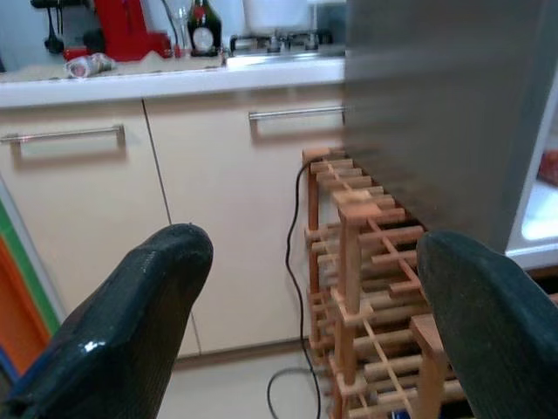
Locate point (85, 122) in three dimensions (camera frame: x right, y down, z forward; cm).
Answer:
(-34.8, -15.4, 62.7)

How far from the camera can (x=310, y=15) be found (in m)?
0.904

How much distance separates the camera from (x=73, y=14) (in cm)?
97.6

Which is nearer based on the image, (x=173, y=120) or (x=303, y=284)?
(x=173, y=120)

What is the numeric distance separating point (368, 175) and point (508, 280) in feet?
1.721

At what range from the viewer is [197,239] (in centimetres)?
9.3

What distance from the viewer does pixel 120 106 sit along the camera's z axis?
0.624 metres

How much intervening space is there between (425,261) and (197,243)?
6.2 centimetres

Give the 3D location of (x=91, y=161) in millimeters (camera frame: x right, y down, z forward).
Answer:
(-354, -90, 662)

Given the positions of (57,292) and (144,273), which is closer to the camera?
(144,273)

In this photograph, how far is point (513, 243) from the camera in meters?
0.324

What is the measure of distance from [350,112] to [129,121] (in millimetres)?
399

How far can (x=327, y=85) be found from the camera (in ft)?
2.137

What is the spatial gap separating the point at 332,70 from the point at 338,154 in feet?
0.499

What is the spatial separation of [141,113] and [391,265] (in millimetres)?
500

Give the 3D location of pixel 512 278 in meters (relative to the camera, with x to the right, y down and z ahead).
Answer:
(0.046, 0.014, 0.069)

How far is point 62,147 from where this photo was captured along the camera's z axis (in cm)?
64.3

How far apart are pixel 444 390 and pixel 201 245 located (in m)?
0.332

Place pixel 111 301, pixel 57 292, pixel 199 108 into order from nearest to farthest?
pixel 111 301 < pixel 199 108 < pixel 57 292

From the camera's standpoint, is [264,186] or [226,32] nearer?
[264,186]

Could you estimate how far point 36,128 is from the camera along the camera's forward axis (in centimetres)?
62.1

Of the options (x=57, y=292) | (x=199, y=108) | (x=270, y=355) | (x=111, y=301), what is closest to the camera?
(x=111, y=301)

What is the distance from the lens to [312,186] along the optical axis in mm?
722
